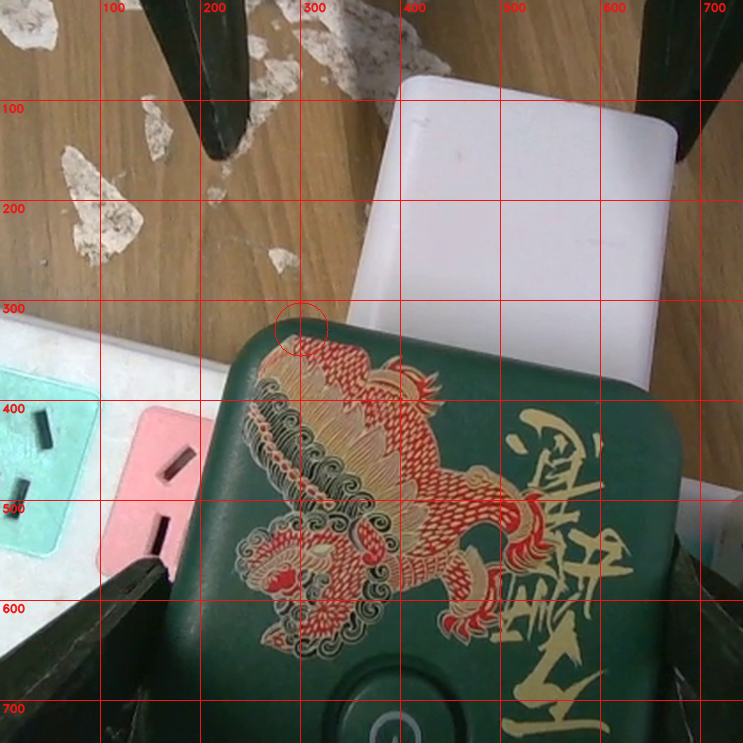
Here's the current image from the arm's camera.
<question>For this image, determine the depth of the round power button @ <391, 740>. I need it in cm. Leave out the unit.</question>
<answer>7</answer>
